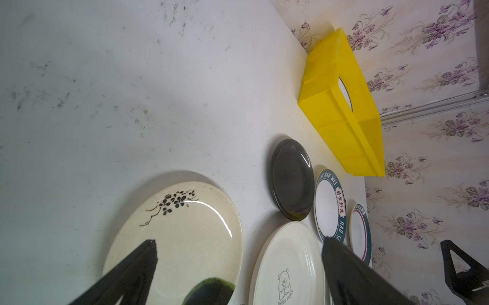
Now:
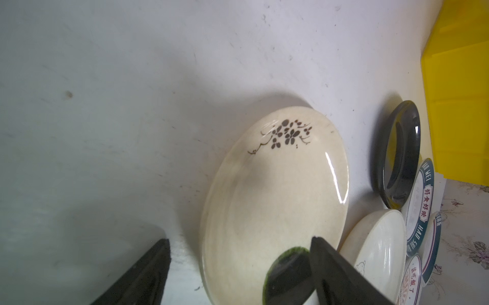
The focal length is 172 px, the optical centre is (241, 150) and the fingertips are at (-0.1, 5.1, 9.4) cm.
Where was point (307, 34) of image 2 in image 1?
[182, 130]
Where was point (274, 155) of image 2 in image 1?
[167, 218]
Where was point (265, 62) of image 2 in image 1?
[148, 160]
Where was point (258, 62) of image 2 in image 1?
[142, 163]
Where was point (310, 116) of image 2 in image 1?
[187, 186]
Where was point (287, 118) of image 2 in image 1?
[167, 194]
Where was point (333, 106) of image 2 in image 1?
[219, 166]
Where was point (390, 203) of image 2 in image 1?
[292, 216]
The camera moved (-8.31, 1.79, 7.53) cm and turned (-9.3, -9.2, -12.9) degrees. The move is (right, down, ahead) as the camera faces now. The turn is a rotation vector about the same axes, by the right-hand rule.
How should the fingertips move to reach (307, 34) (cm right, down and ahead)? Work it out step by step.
Match in image 1: (182, 130)
Lens distortion: small
Without the rotation = (182, 130) rotated by (9.3, 9.2, 12.9) degrees = (219, 93)
Parallax in x = 219 − 307 = -88 px
Pixels from centre = 219 − 241 = -22 px
Depth = (focal length × move right − pixels from centre × move ahead) / parallax = (172 × (-8.31) − (-22) × 7.53) / (-88) = (-1429.32 − (-165.66)) / (-88) = -1263.66 / (-88) = 14.4 cm
Right of the camera ≈ 5.5 cm
Down from the camera ≈ -9.1 cm
From the fingertips = (right, down, depth) − fingertips = (5.5, -9.1, 14.4) − (-0.1, 5.1, 9.4) = (5.6, -14.2, 5.0) cm
Would closing now pinch that exact spot? no
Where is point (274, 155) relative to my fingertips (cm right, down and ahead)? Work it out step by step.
Match in image 1: (167, 218)
Lens distortion: small
Without the rotation = (167, 218) rotated by (9.3, 9.2, 12.9) degrees = (191, 171)
Parallax in x = 191 − 274 = -83 px
Pixels from centre = 191 − 241 = -50 px
Depth = (focal length × move right − pixels from centre × move ahead) / parallax = (172 × (-8.31) − (-50) × 7.53) / (-83) = (-1429.32 − (-376.5)) / (-83) = -1052.82 / (-83) = 12.7 cm
Right of the camera = (x − centre x) × depth / focal length = (274 − 241) × 12.7 / 172 = 2.4 cm
Down from the camera = (y − centre y) × depth / focal length = (155 − 150) × 12.7 / 172 = 0.4 cm
From the fingertips = (right, down, depth) − fingertips = (2.4, 0.4, 12.7) − (-0.1, 5.1, 9.4) = (2.5, -4.7, 3.3) cm
Would closing now pinch that exact spot? no
